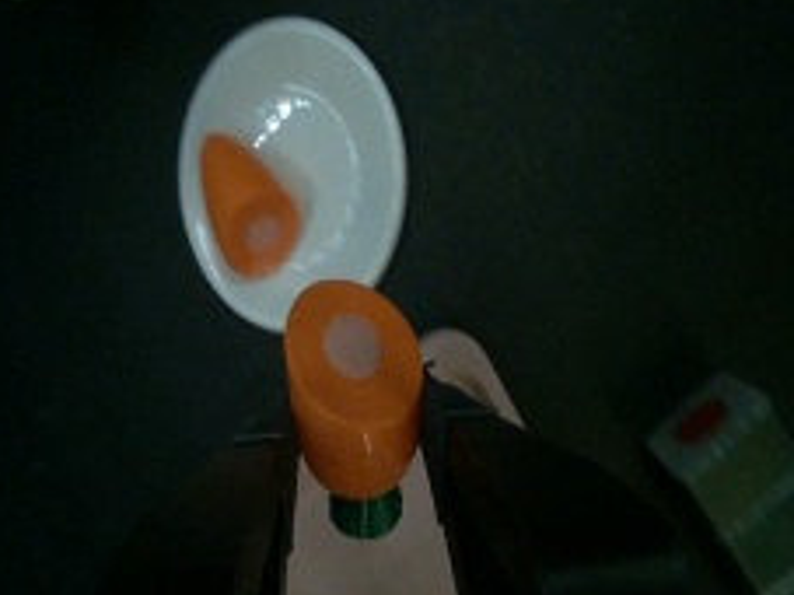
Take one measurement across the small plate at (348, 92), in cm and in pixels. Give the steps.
Real span ≈ 11.2 cm
Edge pixels: (183, 219), (395, 113)
Apparent span = sqrt((395 - 183)^2 + (219 - 113)^2) = 237 px
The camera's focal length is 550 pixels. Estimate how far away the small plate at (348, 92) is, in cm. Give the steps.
Distance = focal length * real span / apparent span = 550 * 11.2 / 237 = 26.0 cm
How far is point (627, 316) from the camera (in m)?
0.259
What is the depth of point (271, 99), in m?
0.269
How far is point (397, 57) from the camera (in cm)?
26.6
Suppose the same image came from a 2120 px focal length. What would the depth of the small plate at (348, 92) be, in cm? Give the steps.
Distance = focal length * real span / apparent span = 2120 * 11.2 / 237 = 100.2 cm
